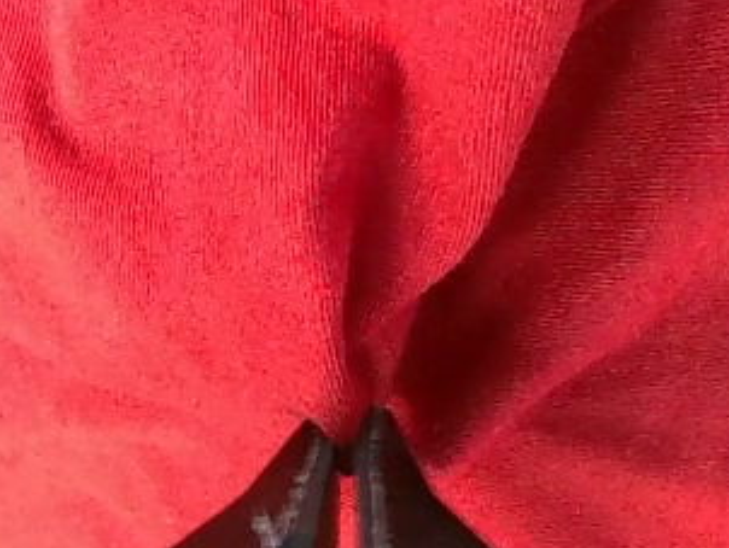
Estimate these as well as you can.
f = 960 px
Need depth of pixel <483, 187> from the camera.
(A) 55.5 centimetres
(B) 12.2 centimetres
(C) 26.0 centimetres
B
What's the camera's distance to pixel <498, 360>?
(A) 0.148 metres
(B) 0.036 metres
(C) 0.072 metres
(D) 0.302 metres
A
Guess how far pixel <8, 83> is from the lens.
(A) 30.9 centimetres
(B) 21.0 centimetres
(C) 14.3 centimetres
C
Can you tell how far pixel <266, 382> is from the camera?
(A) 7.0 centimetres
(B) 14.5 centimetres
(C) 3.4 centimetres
B
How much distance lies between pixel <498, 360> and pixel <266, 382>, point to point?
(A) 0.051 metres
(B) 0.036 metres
B
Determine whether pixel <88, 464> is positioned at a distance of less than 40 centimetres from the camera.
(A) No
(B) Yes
B
